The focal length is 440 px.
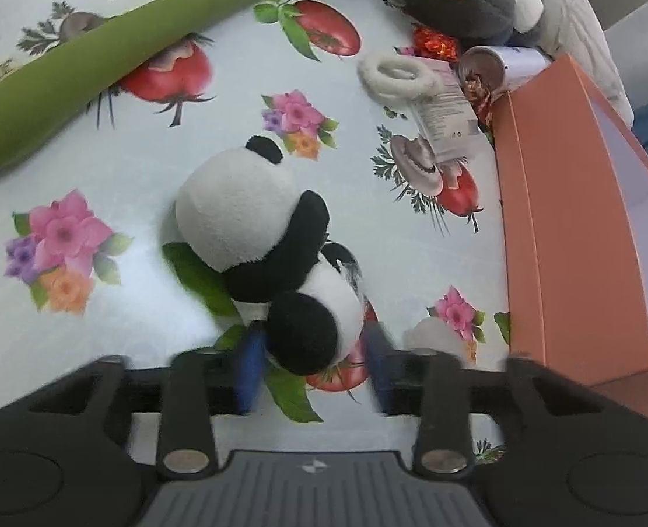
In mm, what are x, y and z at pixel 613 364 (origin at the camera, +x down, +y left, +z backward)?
(73, -197, -246)

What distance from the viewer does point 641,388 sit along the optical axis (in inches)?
9.90

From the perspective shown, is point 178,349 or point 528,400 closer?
point 528,400

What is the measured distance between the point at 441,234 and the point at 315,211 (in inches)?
6.98

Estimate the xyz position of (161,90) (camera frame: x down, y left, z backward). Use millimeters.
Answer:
(-100, 95, -229)

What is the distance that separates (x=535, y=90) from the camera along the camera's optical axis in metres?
0.41

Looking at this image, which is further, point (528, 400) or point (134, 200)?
point (134, 200)

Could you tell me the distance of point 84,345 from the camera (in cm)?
16.8

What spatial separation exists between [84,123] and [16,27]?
0.263ft

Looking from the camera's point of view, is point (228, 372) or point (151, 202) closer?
point (228, 372)

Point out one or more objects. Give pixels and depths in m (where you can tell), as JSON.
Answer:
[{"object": "white fuzzy ring", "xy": [396, 74]}, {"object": "orange box", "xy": [550, 243], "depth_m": 0.335}, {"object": "clear packet", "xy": [445, 114]}, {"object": "black-and-white panda plush", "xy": [235, 213], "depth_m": 0.175}, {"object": "can", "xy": [492, 67], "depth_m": 0.420}, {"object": "long green massage brush", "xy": [130, 38], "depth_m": 0.200}]

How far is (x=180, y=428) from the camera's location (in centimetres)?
6.9

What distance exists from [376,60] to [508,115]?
0.18m

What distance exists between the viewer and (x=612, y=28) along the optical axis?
4.968 ft

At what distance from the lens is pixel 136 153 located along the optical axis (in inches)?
8.21

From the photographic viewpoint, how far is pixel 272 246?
177mm

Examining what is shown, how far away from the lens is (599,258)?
0.29m
